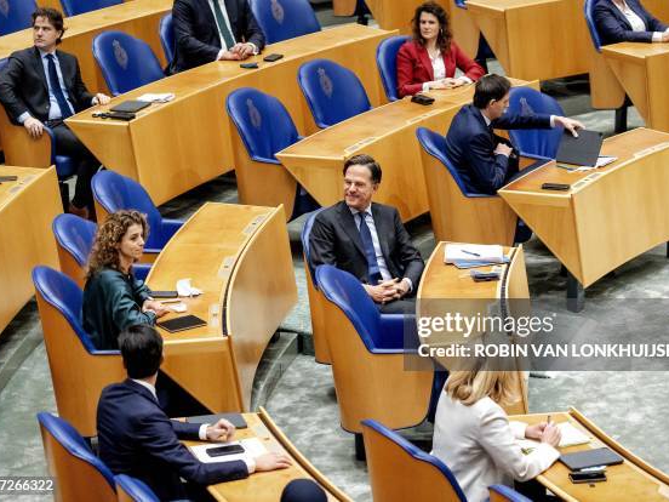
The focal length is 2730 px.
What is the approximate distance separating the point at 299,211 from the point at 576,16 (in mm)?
4599

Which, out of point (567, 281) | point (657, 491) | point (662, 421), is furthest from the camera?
point (567, 281)

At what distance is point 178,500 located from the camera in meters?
8.86

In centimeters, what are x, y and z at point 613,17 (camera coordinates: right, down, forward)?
(177, -148, 1736)

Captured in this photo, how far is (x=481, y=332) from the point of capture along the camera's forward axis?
11132 millimetres

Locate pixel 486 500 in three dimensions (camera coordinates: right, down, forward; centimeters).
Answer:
(50, 82, 898)

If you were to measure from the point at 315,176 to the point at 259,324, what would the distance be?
2176 millimetres

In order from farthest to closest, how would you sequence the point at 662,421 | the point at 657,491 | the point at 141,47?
the point at 141,47, the point at 662,421, the point at 657,491

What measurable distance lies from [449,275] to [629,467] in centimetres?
298

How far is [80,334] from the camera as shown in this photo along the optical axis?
35.2ft

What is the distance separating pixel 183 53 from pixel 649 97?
297cm

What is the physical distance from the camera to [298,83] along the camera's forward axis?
1597cm

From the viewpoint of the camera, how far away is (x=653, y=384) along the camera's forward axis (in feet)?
39.9

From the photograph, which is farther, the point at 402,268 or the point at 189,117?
the point at 189,117

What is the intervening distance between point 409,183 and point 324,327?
10.5 ft

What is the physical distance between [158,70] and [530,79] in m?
3.12

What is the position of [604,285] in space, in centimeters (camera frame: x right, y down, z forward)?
(139, 18, 1413)

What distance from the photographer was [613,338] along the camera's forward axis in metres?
13.1

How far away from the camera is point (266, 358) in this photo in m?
13.1

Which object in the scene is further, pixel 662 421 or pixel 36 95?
pixel 36 95

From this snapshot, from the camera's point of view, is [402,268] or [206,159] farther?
[206,159]

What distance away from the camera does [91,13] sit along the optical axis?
752 inches

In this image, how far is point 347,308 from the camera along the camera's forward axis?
10758mm
